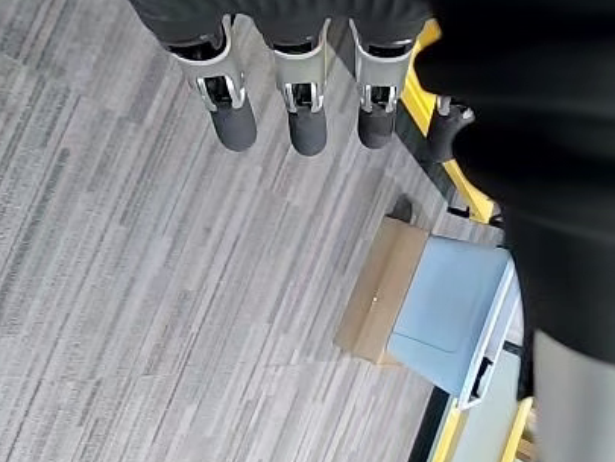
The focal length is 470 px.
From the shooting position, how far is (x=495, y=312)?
3.281ft

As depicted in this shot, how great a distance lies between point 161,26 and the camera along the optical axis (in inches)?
4.02

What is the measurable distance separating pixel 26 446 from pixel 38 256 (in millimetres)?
262

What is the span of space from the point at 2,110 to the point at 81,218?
143 millimetres

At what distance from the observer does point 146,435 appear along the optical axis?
781mm

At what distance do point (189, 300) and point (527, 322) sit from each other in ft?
2.371

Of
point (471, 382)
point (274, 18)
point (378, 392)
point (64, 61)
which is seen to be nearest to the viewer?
point (274, 18)

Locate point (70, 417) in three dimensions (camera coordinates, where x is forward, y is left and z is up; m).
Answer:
(0.664, 0.322, -0.254)

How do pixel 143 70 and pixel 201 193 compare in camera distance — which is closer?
pixel 143 70

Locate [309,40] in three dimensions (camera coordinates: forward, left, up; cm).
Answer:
(12.7, -0.1, 5.0)

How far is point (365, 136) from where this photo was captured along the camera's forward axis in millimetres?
199

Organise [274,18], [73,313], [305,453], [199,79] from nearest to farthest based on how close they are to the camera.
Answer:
[274,18] → [199,79] → [73,313] → [305,453]

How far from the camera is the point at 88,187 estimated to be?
58.1 cm

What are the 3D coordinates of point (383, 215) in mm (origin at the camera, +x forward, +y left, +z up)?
(1104, -179, 37)

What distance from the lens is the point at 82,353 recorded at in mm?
647

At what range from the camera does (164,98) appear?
2.028 feet

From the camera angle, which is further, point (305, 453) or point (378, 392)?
point (378, 392)

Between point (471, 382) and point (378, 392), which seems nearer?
point (471, 382)

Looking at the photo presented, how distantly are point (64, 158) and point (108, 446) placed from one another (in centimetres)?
44.5

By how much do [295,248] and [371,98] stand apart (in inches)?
29.77

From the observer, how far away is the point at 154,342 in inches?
28.86

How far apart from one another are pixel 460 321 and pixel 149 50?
0.797 meters

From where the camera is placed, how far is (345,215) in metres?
0.995
